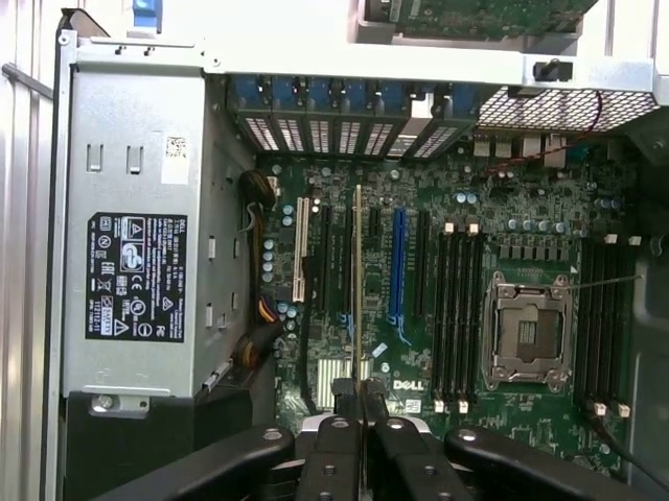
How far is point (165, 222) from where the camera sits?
20.5 cm

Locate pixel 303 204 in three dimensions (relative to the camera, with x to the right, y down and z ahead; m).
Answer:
(-0.024, -0.042, 0.339)

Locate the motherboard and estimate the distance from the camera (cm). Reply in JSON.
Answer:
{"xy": [418, 209], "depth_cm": 35.2}

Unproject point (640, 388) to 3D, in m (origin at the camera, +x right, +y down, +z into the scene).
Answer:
(0.259, 0.112, 0.343)

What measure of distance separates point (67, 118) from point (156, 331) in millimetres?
114

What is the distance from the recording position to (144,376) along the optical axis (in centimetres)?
20.7

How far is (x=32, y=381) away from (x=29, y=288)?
0.274 ft

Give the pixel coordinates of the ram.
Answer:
[359, 282]

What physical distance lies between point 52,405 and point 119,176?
0.119 metres

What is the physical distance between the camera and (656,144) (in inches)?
11.14

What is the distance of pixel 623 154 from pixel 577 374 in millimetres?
194

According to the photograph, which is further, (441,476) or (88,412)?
(88,412)

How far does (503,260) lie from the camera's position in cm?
35.2

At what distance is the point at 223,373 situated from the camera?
0.255 meters

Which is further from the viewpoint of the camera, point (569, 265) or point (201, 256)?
point (569, 265)

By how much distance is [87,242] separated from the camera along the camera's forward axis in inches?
8.04

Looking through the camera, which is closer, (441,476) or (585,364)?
(441,476)

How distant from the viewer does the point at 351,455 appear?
3.46 inches

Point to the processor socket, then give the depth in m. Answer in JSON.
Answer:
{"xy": [528, 334], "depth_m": 0.351}

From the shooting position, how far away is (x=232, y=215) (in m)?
0.279
